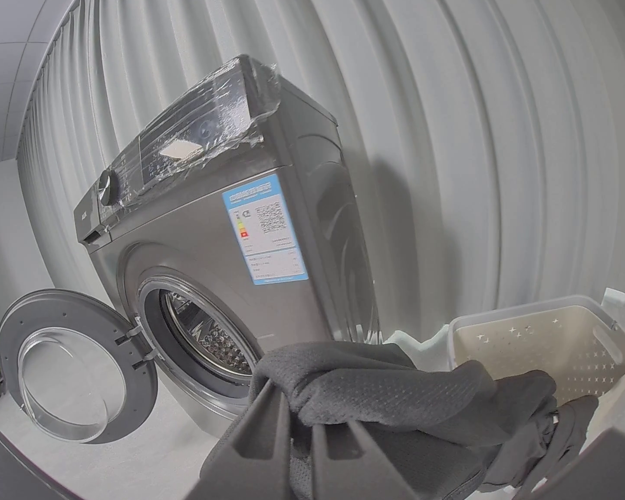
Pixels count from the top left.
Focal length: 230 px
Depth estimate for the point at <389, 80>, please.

55 centimeters from the camera.

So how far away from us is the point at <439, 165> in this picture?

Around 66 centimeters.

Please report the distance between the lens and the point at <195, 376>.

Close to 46 centimeters.

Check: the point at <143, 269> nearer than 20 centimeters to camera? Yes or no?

no

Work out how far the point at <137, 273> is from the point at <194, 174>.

~29 centimeters

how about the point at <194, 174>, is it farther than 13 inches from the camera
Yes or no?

no

